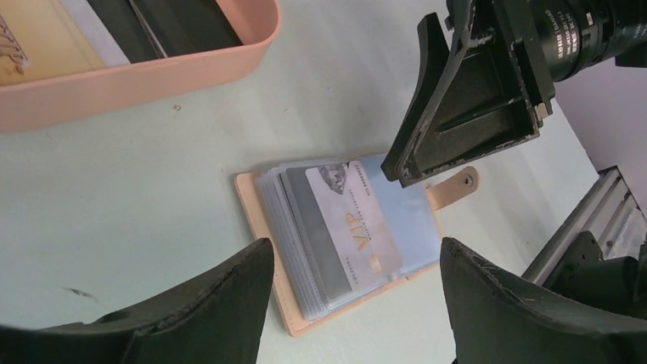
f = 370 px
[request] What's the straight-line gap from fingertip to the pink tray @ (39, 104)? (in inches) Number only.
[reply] 6.1
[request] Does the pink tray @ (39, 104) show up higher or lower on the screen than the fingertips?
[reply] higher
